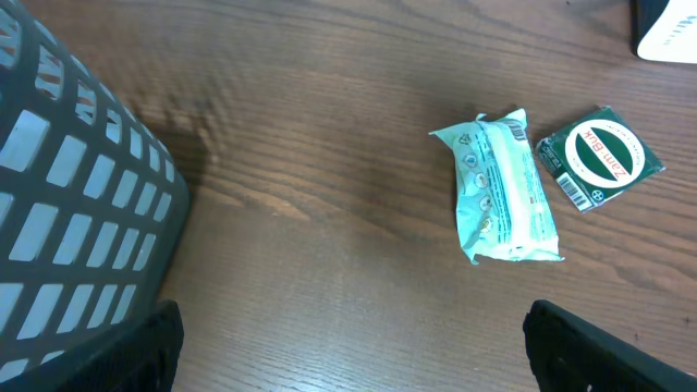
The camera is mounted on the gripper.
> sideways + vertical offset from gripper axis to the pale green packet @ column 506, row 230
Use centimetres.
right by 10.9 and down by 5.8
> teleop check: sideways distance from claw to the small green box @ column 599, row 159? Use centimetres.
right by 18.8
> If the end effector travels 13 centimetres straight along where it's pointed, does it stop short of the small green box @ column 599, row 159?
Yep
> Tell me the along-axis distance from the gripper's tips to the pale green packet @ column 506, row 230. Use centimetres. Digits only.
14.1
